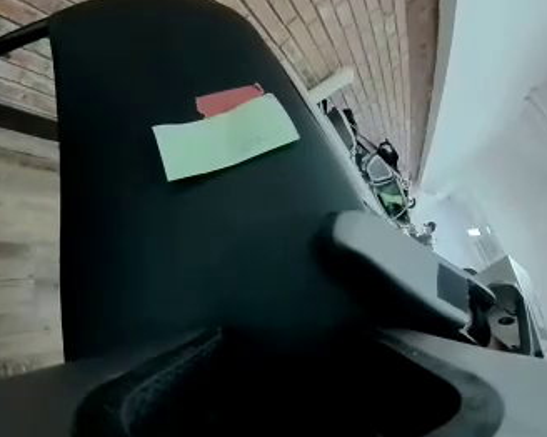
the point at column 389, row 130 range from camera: 1.65 metres
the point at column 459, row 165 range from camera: 3.11 metres
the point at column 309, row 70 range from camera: 0.89 metres
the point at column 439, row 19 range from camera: 0.75 metres
